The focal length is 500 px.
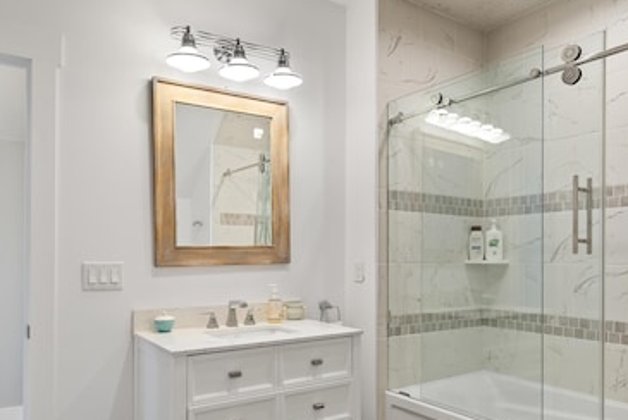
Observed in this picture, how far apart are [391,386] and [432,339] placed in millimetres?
332

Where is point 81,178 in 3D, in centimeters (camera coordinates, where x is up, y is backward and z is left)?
(13, -211, 97)

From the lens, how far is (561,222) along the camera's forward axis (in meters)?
2.14

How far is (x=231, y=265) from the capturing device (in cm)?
247

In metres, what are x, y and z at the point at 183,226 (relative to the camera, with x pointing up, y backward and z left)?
(-0.08, -2.34, 0.61)

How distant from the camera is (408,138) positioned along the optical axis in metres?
2.70

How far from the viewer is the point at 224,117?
8.21ft

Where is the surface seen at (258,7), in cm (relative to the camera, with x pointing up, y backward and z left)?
(103, -267, 28)

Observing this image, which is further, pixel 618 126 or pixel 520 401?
pixel 618 126

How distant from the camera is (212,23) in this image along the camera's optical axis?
251 centimetres

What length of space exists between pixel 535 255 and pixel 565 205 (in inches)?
9.9

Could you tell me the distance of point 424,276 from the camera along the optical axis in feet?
8.83

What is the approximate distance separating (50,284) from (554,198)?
2.12 metres

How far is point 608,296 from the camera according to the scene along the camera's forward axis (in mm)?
2486

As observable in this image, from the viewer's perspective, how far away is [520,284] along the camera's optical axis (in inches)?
90.6

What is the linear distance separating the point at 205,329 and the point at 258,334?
0.97 feet

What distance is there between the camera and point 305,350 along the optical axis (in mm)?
2070

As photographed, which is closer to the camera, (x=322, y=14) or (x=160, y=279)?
(x=160, y=279)

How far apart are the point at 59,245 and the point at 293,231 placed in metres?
1.14

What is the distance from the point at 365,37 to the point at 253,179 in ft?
3.31

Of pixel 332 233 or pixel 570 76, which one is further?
pixel 332 233
